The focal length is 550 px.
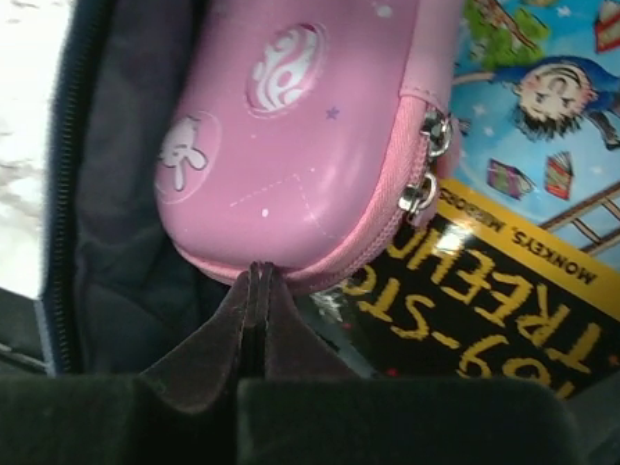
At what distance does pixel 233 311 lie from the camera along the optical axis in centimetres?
11.3

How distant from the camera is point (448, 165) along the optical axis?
0.173 meters

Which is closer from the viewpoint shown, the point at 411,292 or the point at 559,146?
the point at 559,146

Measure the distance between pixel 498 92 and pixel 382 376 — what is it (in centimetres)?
10.0

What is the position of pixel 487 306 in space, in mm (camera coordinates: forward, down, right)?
(173, 23, 55)

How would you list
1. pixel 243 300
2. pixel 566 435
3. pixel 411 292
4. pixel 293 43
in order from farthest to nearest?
pixel 411 292, pixel 293 43, pixel 243 300, pixel 566 435

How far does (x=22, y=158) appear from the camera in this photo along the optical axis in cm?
28.8

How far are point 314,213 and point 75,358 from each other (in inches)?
3.11

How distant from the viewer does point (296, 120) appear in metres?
0.141

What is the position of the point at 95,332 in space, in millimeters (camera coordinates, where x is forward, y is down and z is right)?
(156, 29, -63)

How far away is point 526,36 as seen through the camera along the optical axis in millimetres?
160

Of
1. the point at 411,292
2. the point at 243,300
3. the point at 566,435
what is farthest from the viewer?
the point at 411,292

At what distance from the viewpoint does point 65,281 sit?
14.6 cm

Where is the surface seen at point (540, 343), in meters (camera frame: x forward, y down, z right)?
(0.168, 0.033, 0.069)

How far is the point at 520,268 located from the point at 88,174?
0.131 m

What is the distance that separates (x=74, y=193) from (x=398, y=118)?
89mm

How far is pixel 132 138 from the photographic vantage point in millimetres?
161

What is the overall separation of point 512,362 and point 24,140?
26.4 centimetres

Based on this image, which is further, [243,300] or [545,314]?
[545,314]

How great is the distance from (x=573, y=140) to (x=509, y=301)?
5.1 centimetres

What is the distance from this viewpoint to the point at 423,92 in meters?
0.129

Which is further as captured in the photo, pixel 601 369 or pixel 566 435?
pixel 601 369

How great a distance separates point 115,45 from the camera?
150 mm
